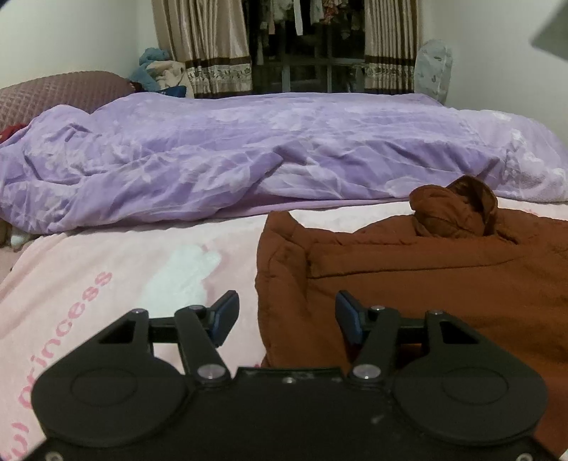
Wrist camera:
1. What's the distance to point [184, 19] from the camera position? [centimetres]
154.5 cm
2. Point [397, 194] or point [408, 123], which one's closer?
point [397, 194]
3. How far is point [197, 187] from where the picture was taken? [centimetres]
36.0 cm
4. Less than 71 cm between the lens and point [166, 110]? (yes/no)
no
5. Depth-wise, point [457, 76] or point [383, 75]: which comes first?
point [457, 76]
